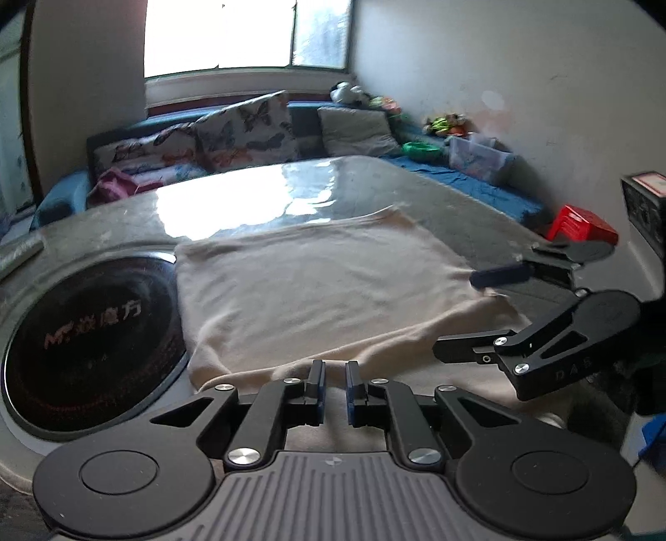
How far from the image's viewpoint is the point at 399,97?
7.775 ft

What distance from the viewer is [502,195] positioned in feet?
5.332

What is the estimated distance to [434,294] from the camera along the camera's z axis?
0.900 ft

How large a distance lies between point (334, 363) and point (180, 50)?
2.873 metres

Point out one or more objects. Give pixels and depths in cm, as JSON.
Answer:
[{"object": "red stool", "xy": [583, 225], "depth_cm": 107.4}, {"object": "round black induction hob", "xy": [92, 329], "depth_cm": 21.2}, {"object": "cream garment", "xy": [316, 283], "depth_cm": 27.5}]

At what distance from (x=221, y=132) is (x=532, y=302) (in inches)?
71.56

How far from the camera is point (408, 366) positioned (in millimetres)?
197

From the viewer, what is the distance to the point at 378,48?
89.29 inches

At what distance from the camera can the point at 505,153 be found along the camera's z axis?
162.9 centimetres

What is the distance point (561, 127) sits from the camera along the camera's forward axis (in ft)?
4.492

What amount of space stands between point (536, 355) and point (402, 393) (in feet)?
0.257

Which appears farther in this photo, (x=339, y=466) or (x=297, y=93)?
(x=297, y=93)

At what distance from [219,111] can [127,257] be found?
1.645m

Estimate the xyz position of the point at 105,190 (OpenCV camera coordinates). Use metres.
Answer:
(-1.049, -0.462, 1.062)

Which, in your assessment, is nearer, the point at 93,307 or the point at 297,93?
the point at 93,307

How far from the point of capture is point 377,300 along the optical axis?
0.262 m

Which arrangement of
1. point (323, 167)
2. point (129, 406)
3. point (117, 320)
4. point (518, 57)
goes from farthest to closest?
1. point (518, 57)
2. point (323, 167)
3. point (117, 320)
4. point (129, 406)

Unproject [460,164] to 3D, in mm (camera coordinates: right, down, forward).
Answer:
(875, -885, 1884)
